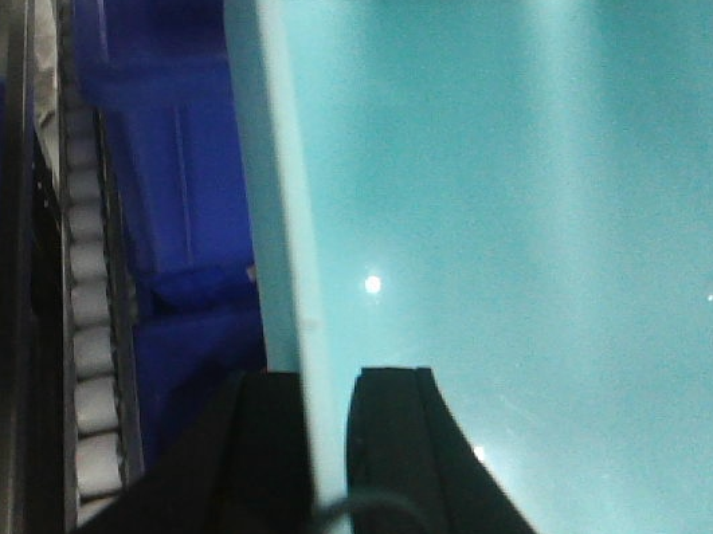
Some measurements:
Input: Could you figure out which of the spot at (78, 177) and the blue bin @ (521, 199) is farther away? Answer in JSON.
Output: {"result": "spot at (78, 177)"}
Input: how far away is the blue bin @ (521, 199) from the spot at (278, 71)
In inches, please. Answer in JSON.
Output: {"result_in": 4.9}
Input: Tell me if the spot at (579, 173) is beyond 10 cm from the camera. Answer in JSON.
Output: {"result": true}
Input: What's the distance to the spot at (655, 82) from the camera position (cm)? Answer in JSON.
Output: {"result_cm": 24.3}
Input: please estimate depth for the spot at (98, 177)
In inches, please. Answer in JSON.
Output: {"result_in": 20.7}
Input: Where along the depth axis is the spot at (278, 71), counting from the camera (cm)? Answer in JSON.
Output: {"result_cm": 11.9}
